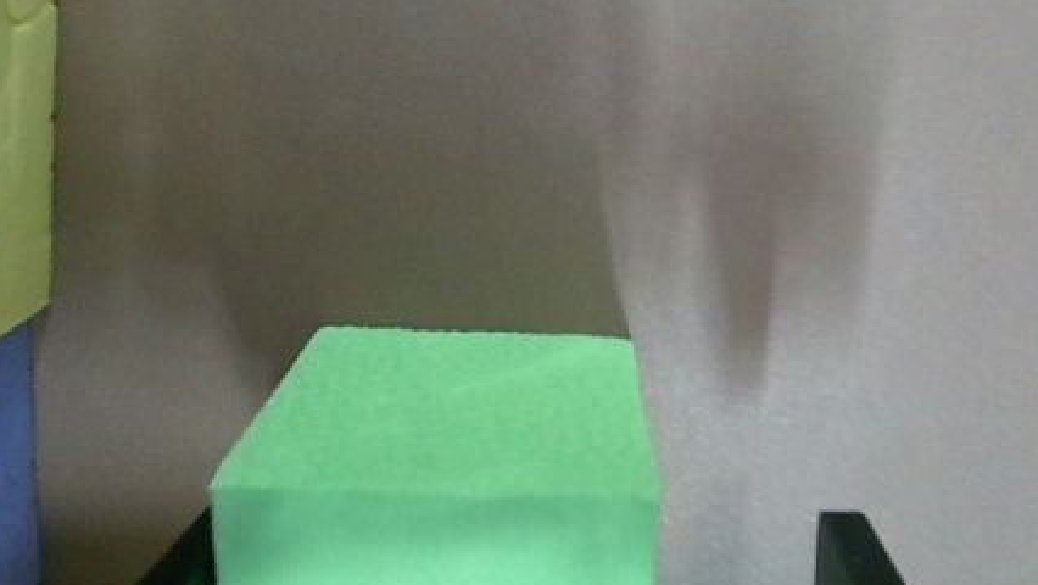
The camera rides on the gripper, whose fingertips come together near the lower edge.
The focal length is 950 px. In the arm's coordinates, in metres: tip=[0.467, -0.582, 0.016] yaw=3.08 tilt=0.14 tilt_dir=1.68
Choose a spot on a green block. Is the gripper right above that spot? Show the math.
Green block: at (437, 561)
Spot straight below the gripper: (540, 560)
Error right in the image ≈ -0.011 m
Error up in the image ≈ 0.024 m
Image right, in the arm's axes = (cos(yaw), sin(yaw)) = (cos(3.08), sin(3.08)) = (-0.998, 0.062)
Image up, in the arm's axes = (-sin(yaw), cos(yaw)) = (-0.062, -0.998)
Move = error right × image right + error up × image up = -0.011 × (-0.998, 0.062) + 0.024 × (-0.062, -0.998) = (0.009, -0.025) m
Target = tip + move = (0.467, -0.582) + (0.009, -0.025) = (0.476, -0.607) m
Distance to move = √(0.009² + (-0.025)²) = 0.027 m
Lined up (within 0.02 m)? 0.027 ≥ 0.02, so no
